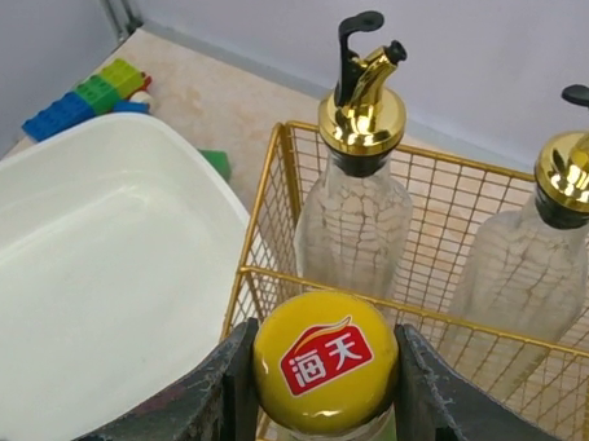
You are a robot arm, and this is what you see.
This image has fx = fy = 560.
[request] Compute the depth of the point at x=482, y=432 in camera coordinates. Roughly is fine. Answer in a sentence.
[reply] Along the camera's viewing axis, the point at x=482, y=432 is 8cm out.
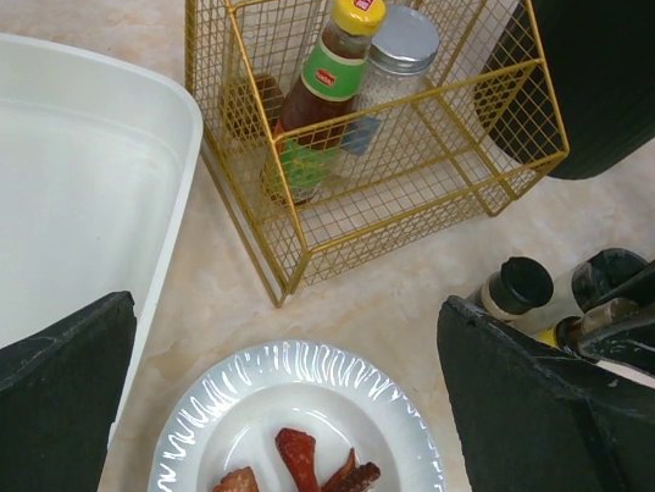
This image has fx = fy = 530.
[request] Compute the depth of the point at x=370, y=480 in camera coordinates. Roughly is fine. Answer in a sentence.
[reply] Along the camera's viewing axis, the point at x=370, y=480 is 38cm out.
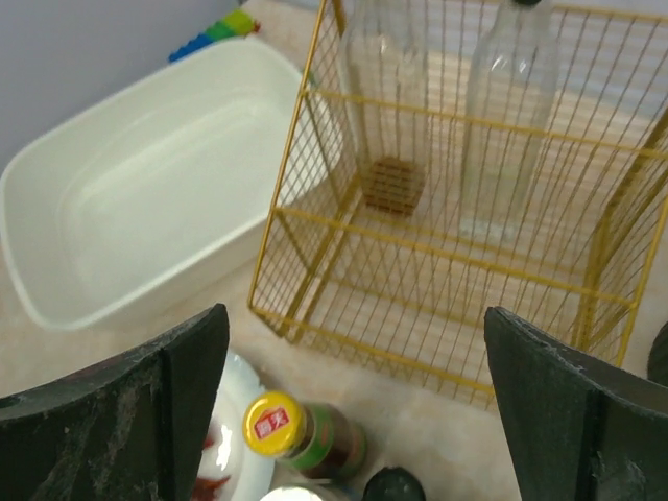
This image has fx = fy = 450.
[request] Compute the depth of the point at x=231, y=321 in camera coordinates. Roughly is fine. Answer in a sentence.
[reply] Along the camera's viewing axis, the point at x=231, y=321 is 48cm out.
